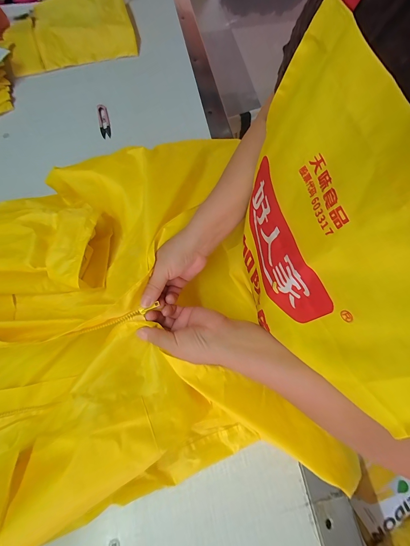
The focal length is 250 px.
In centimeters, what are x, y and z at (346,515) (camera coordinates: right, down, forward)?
(17.7, 29.9, 35.6)

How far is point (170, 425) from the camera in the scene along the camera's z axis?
30.5 cm

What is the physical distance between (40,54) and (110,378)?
0.821m

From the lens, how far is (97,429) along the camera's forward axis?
0.934ft

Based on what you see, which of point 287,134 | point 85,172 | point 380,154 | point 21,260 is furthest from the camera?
point 85,172

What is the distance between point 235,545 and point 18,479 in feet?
0.883

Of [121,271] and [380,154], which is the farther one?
[121,271]

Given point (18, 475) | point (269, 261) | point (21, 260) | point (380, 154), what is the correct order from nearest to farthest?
point (380, 154) < point (269, 261) < point (18, 475) < point (21, 260)

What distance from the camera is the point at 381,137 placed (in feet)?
0.490

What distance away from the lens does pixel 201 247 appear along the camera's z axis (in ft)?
1.076

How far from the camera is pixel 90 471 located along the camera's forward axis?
0.278 metres

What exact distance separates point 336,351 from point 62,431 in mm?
298

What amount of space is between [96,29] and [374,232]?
2.836 feet

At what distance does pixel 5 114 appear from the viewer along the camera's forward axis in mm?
555

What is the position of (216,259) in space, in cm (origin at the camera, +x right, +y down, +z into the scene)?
(2.0, -2.6, 42.8)

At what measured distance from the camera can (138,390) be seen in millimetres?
314

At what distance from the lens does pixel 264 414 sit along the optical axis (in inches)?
13.02

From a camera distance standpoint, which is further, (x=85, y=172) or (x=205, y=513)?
(x=85, y=172)

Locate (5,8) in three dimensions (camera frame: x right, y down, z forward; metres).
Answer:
(-0.553, -0.738, 0.614)

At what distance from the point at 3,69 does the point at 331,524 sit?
1.058 m

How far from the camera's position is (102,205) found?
0.439m

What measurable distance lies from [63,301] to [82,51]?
0.698 metres

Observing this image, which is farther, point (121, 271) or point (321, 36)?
point (121, 271)
